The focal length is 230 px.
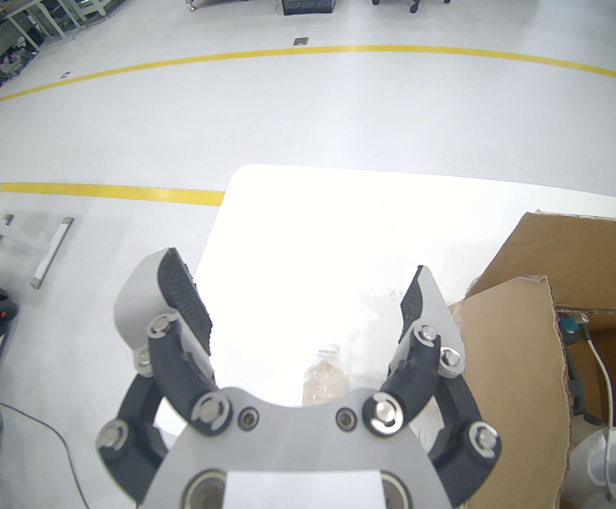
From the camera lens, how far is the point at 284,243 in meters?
0.49

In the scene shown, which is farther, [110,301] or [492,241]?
[110,301]

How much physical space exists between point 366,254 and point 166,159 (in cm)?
159.5

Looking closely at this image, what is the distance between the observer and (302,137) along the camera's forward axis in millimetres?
1398

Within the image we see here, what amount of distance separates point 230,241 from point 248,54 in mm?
2097

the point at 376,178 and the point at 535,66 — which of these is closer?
the point at 376,178

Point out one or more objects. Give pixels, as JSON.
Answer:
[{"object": "box", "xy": [510, 366]}]

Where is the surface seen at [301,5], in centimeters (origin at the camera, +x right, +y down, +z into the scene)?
(0.8, -223.6, 189.7)

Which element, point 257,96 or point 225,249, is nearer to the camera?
point 225,249

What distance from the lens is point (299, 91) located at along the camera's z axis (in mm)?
1554

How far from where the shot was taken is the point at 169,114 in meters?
1.67

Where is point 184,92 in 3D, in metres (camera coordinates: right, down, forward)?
(-0.909, -1.290, 1.739)

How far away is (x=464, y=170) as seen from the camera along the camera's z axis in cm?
117.7

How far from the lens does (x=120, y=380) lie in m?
1.02

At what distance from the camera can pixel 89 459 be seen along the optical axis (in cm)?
91.0

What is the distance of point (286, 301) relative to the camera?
17.43 inches

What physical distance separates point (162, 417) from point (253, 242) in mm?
369

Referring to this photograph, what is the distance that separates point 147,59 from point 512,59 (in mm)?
3061
